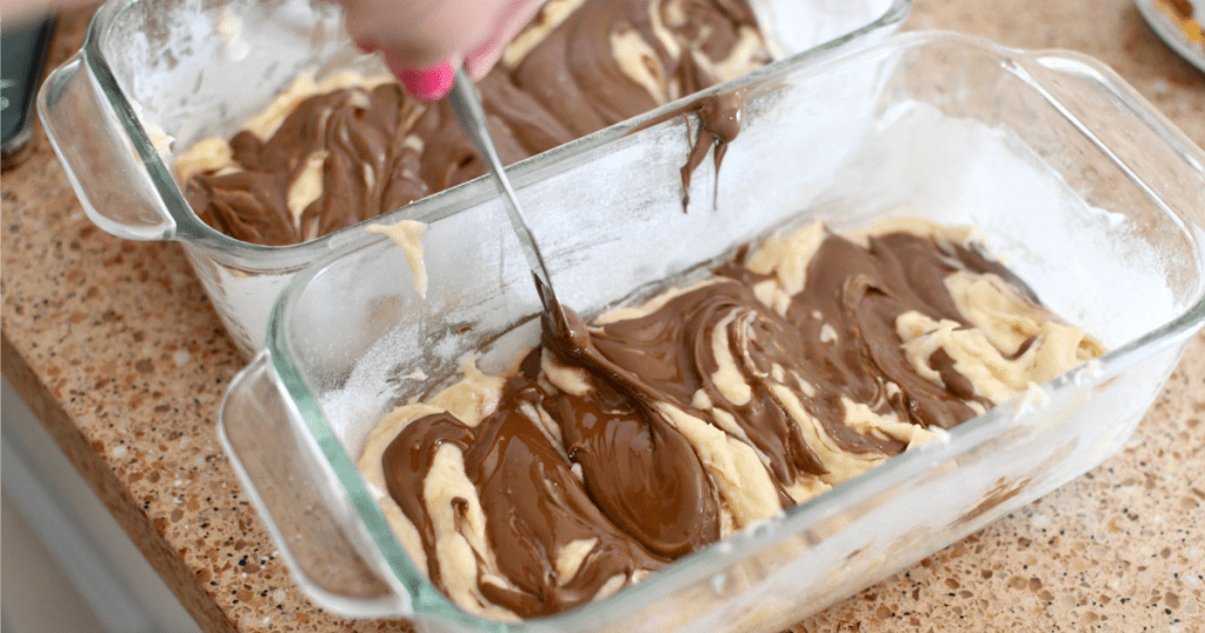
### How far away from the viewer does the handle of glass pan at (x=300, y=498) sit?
~41.6 cm

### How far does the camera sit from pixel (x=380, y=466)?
~48.5 cm

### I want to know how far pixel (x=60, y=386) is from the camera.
~55.3 cm

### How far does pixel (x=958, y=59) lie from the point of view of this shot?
~55.2 cm

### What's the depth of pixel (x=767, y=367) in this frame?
~51.6 cm

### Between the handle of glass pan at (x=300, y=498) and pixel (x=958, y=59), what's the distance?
~29.1 cm

